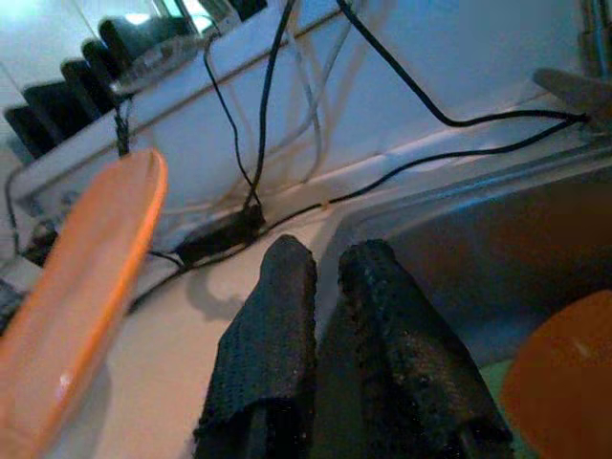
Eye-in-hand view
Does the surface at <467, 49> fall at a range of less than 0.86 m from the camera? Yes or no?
Yes
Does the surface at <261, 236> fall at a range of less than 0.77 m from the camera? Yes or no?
Yes
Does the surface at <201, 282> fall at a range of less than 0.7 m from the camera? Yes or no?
Yes
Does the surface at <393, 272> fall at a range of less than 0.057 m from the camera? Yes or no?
No
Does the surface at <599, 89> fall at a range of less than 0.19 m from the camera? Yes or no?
No
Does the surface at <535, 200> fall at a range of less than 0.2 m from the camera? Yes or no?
No
